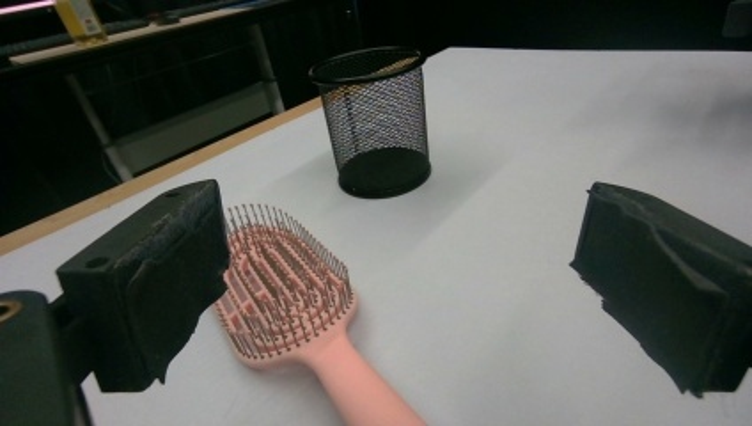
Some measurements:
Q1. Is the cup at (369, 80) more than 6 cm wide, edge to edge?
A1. yep

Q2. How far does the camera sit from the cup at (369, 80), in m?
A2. 0.261 m

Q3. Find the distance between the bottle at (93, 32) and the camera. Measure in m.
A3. 1.040 m

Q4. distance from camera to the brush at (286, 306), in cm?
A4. 21.0 cm

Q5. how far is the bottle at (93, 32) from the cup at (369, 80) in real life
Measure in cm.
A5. 116.4 cm

